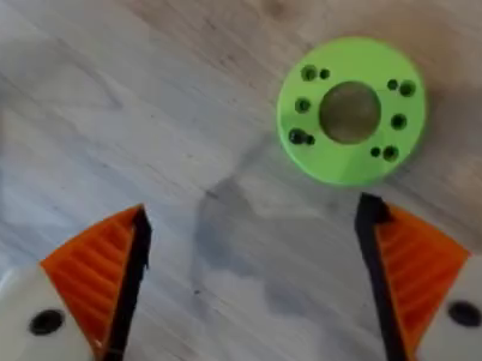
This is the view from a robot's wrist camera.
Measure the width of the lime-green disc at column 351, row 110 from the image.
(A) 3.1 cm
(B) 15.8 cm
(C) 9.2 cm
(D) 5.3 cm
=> C
